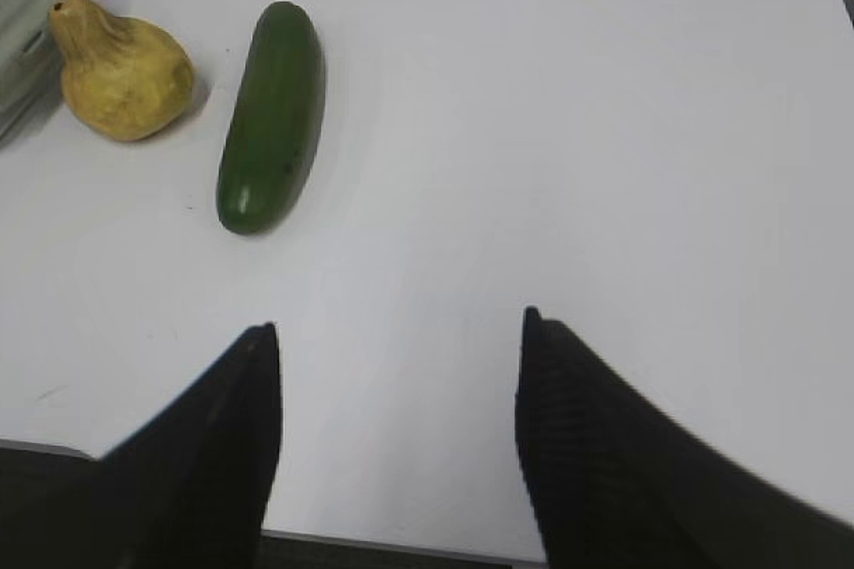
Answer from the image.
[INFO] lateral correction for the cucumber at column 275, row 124: left
[INFO] distance camera to the cucumber at column 275, row 124 (centimetres): 39.8
